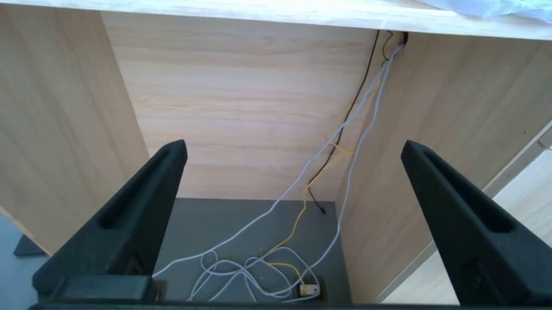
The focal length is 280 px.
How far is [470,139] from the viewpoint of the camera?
0.464 meters

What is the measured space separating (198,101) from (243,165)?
0.301 meters

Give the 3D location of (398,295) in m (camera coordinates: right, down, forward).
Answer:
(0.314, 0.340, 0.729)

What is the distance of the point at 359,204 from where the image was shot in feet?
3.015

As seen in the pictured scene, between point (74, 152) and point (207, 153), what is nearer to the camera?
point (74, 152)

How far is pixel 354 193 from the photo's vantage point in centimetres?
95.3

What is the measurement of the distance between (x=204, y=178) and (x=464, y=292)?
1.037 metres

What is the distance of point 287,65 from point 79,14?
47.6cm

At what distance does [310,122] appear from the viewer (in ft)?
2.906

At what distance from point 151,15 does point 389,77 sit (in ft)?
1.979

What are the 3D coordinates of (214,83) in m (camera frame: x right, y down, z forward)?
(-0.171, -0.224, 0.780)

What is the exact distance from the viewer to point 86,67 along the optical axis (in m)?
0.613

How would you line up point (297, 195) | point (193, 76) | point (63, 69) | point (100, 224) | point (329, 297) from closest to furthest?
point (100, 224) < point (63, 69) < point (193, 76) < point (329, 297) < point (297, 195)

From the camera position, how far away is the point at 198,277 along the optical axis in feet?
3.190

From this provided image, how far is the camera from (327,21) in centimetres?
23.7

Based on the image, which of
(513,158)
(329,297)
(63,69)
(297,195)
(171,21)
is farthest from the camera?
(297,195)

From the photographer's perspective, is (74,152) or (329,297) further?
(329,297)

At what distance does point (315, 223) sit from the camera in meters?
1.114

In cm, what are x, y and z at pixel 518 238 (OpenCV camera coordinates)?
(6.9, 2.1, 8.0)

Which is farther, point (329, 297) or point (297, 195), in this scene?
point (297, 195)

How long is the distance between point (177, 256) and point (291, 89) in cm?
70.2

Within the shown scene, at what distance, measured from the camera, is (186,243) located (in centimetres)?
103.7

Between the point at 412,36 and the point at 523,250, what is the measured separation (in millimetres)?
689
